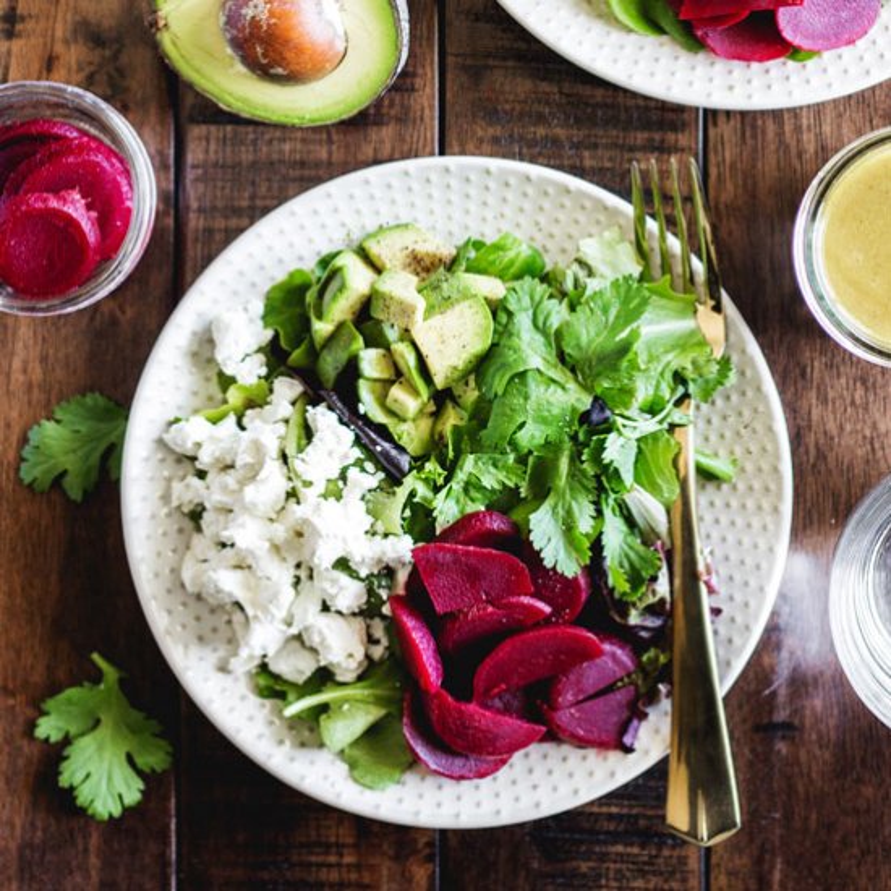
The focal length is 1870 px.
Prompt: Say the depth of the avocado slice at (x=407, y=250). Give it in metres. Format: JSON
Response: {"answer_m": 0.585}

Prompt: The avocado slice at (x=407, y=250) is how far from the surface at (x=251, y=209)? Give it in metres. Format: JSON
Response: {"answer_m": 0.060}

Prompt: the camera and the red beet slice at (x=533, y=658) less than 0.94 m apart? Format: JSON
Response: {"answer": true}

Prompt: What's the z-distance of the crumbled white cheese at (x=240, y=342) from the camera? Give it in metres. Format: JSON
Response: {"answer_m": 0.583}

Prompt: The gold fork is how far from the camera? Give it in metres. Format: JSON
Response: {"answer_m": 0.576}

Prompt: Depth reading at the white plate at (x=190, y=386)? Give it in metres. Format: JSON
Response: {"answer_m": 0.592}

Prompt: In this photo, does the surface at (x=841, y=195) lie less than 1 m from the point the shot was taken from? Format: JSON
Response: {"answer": true}

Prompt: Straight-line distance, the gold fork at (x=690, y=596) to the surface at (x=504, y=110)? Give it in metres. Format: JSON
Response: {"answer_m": 0.170}

